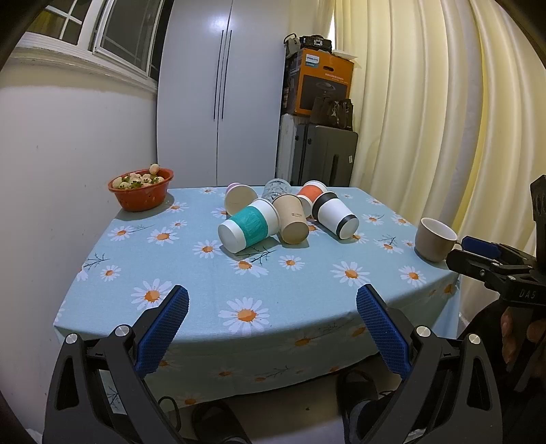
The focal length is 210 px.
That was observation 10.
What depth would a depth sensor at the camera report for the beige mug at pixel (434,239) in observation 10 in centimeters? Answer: 33.2
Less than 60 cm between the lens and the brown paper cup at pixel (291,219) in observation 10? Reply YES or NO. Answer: YES
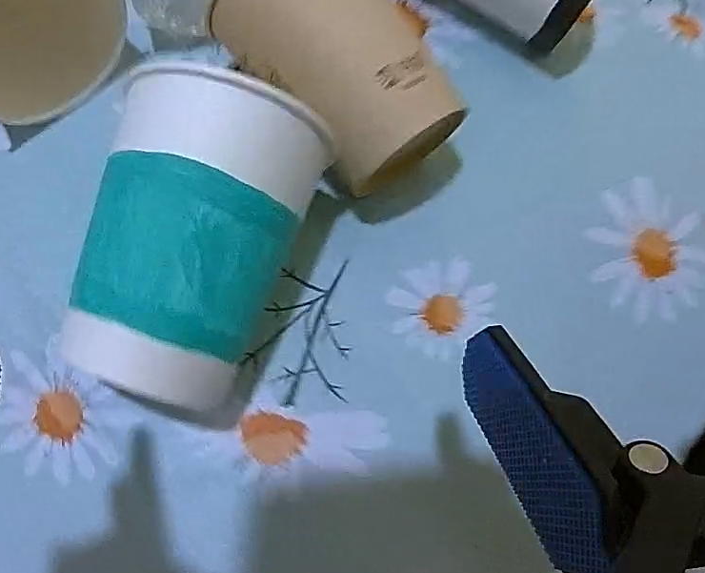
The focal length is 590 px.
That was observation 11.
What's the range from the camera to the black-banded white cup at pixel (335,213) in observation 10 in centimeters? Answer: 40.9
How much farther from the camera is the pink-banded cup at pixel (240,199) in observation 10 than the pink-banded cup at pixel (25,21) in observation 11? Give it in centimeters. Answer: 27.3
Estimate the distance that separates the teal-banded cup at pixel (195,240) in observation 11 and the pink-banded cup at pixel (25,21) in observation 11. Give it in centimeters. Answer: 11.2
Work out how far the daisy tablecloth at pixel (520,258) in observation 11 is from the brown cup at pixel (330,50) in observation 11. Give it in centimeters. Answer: 10.7
